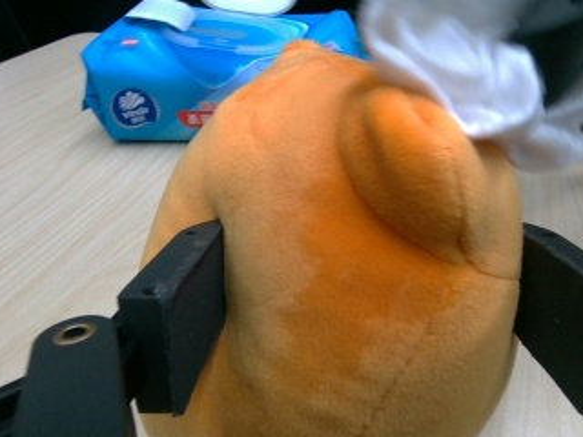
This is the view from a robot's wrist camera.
Operator: How far from the spot at pixel [379, 279] is the spot at pixel [421, 406]? In mm, please.
Robot: 25
Operator: Where along the depth axis is the spot at pixel [135, 292], counting from the camera? In mm, please.
Robot: 65
Operator: Need the farther of the spot at pixel [30, 341] and the spot at pixel [239, 361] from the camera.
Robot: spot at pixel [30, 341]
Operator: When you look at this picture and think about how far things are from the camera, which would you say is nearer, the spot at pixel [210, 60] or the spot at pixel [379, 279]?
Robot: spot at pixel [379, 279]
Operator: What's the 3D distance the spot at pixel [239, 361] to the spot at pixel [30, 341]? In mm, please.
Robot: 156
Operator: how far between the spot at pixel [210, 60] and the spot at pixel [135, 292]
In mm, please.
Robot: 242
Operator: Camera distance of the spot at pixel [527, 286]? In mm, please.
Robot: 81
